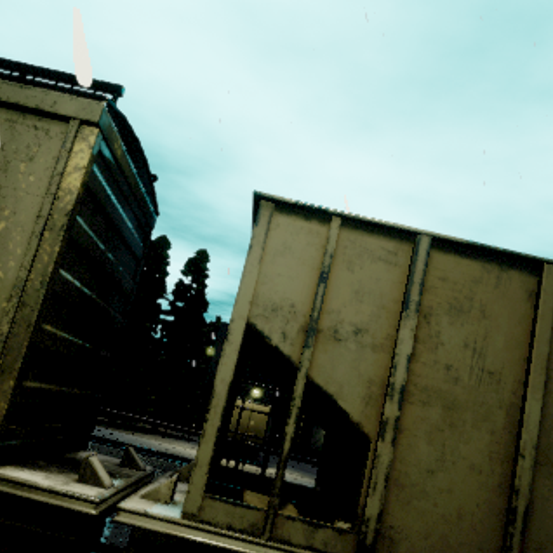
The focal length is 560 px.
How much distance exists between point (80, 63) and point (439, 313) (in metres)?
4.48

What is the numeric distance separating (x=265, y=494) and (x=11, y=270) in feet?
10.3

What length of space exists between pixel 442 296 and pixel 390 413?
45.3 inches

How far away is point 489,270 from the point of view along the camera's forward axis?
508cm

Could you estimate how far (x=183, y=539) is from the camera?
4368 millimetres

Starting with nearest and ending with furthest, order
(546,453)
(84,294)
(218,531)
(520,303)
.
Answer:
(218,531)
(546,453)
(520,303)
(84,294)

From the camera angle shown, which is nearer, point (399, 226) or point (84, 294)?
point (399, 226)

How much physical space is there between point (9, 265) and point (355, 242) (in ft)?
10.1

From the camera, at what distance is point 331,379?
4757 millimetres

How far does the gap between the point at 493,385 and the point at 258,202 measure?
2.63m

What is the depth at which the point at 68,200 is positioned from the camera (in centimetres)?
498

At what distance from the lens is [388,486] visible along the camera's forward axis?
15.0ft

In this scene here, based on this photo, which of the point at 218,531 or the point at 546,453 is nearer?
the point at 218,531

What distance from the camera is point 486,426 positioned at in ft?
15.5

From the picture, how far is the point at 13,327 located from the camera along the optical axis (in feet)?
15.3

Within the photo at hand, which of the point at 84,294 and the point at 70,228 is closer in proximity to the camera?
the point at 70,228

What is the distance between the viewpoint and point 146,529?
4.36 metres

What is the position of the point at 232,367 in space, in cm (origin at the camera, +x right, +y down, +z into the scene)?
(-39, 79, 473)

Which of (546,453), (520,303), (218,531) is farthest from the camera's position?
(520,303)

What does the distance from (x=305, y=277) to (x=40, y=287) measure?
2.31 m

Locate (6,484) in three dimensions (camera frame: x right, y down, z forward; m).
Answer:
(-2.22, 1.71, 4.41)

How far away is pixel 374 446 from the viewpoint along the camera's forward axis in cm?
464

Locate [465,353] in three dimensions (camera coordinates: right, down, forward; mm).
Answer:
(1636, 685, 4875)
